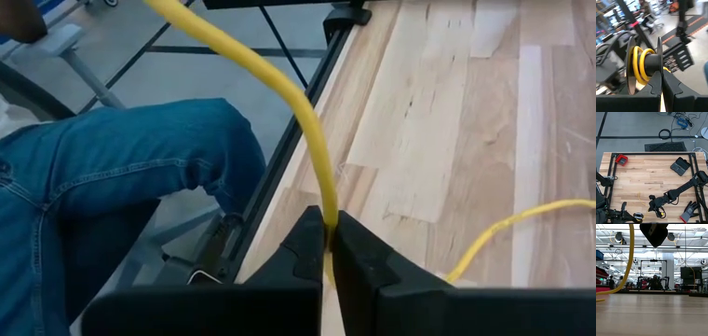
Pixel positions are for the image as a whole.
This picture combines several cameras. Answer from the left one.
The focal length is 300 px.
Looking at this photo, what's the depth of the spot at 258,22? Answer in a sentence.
The camera depth at the spot at 258,22 is 200.1 centimetres.

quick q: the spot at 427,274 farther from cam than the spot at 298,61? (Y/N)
N

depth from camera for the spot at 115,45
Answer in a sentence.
The distance between the camera and the spot at 115,45 comes out to 236.9 centimetres.

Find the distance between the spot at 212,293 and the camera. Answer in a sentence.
As far as I can tell, the spot at 212,293 is 3.5 centimetres from the camera.

